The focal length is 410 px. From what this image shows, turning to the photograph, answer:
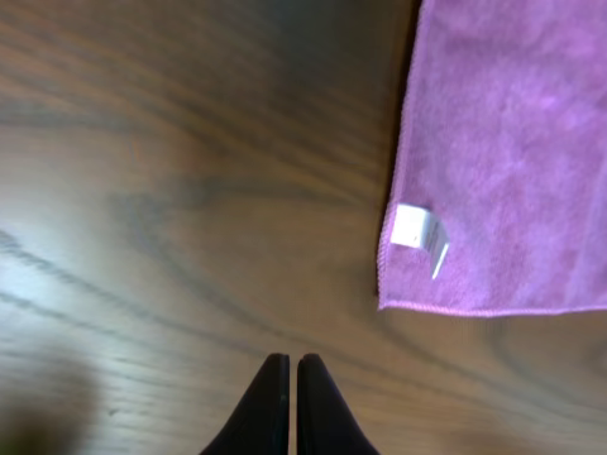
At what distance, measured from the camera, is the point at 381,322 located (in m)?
0.219

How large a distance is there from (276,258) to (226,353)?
0.051 m

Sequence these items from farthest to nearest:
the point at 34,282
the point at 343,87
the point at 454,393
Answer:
the point at 454,393
the point at 343,87
the point at 34,282

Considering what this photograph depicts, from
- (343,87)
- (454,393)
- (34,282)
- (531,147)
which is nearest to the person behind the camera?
(34,282)

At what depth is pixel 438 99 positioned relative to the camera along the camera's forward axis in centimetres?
20.1

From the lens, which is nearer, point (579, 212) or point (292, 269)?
point (292, 269)

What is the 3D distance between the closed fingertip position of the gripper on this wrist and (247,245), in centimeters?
9.6

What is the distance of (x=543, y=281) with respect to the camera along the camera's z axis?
0.251m

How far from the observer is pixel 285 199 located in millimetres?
187

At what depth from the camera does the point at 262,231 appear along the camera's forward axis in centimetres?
18.7

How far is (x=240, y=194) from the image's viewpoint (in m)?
0.180

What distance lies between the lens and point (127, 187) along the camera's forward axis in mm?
164

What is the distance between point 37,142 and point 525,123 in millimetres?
230

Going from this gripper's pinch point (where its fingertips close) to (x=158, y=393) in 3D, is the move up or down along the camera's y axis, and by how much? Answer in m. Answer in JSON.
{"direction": "down", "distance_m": 0.042}

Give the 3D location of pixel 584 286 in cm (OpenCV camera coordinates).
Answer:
(17.9, 3.8, 26.5)

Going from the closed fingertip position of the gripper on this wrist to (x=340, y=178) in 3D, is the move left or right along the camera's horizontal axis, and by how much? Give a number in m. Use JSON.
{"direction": "right", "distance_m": 0.021}

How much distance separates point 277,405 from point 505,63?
0.209m

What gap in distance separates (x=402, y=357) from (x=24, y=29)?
227mm

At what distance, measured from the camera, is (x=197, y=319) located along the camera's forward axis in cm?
18.5

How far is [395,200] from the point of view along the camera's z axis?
0.198 meters

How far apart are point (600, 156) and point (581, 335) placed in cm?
11.8

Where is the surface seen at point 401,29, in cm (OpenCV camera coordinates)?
(4.5, -9.1, 18.9)

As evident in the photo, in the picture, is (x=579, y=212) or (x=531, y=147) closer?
(x=531, y=147)

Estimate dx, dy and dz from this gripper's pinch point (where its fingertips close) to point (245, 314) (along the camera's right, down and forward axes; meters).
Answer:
(-0.023, 0.007, 0.097)

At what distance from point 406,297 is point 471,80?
115mm

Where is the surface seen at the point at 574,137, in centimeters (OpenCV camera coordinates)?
(15.4, -5.1, 23.6)

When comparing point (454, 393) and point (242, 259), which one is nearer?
point (242, 259)
